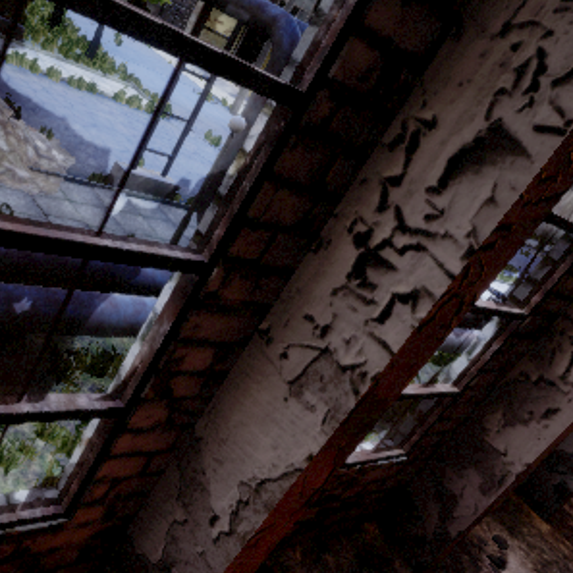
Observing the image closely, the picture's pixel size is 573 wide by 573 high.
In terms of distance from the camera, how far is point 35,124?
52.4ft

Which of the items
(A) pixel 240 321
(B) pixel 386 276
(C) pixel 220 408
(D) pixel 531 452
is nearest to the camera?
(B) pixel 386 276

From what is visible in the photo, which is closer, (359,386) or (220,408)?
(359,386)

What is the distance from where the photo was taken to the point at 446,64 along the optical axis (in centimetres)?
327

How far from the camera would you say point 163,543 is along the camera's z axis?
13.9 feet

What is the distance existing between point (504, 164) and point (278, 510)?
7.48ft

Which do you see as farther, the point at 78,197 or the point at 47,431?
the point at 78,197

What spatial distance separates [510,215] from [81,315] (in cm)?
557

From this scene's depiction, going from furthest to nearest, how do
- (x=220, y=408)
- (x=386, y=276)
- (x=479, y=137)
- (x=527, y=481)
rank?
1. (x=527, y=481)
2. (x=220, y=408)
3. (x=386, y=276)
4. (x=479, y=137)

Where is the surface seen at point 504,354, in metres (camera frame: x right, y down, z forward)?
(2.25, 0.72, 7.04)

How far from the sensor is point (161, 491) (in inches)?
170

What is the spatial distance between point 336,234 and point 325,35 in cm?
110

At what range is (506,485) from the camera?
747 centimetres

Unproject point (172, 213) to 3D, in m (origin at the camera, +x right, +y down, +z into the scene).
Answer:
(-3.04, -1.91, 15.83)

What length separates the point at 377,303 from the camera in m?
3.38

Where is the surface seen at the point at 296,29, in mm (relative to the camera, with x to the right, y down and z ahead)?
(93, -4907, 12103)

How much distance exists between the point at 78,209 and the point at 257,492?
34.3 feet

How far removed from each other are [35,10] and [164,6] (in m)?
23.6

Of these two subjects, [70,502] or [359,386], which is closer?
[359,386]

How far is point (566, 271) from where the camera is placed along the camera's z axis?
6.59 m

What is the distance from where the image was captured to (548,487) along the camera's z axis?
11427mm

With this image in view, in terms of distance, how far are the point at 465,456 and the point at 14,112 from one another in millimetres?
10966

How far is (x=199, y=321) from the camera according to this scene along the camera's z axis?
347 cm
